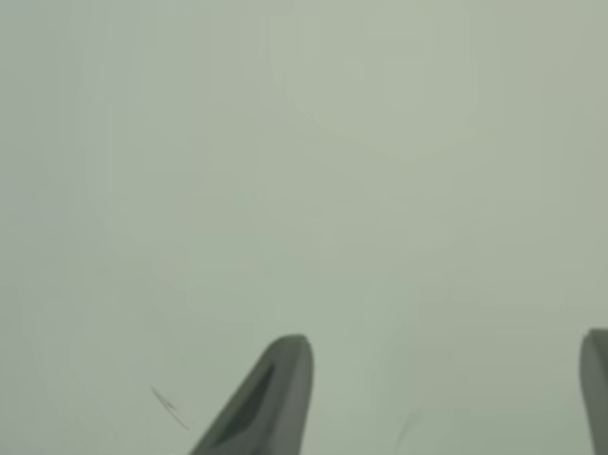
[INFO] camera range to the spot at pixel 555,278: 19.2 in.
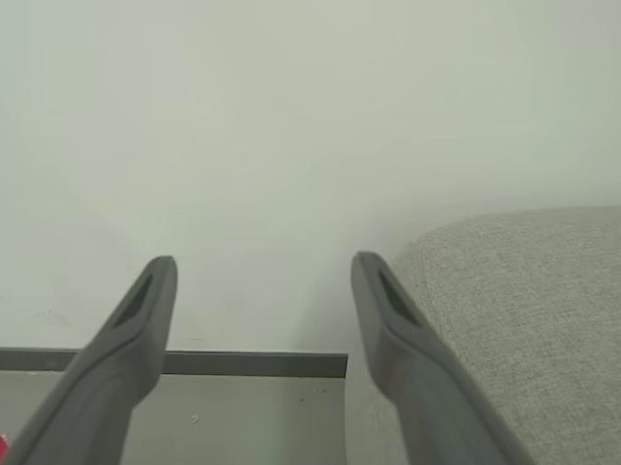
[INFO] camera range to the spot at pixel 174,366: 22.5 in.
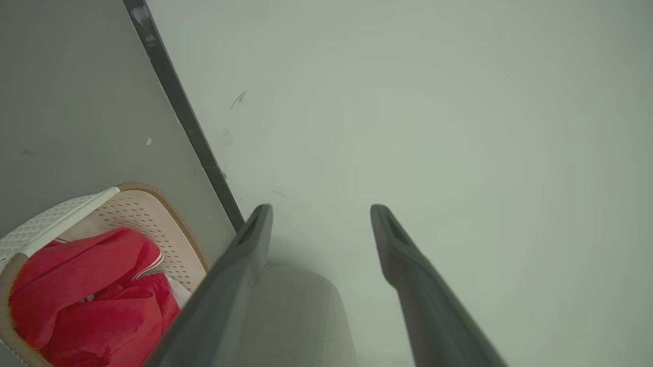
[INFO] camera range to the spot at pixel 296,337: 20.9 in.
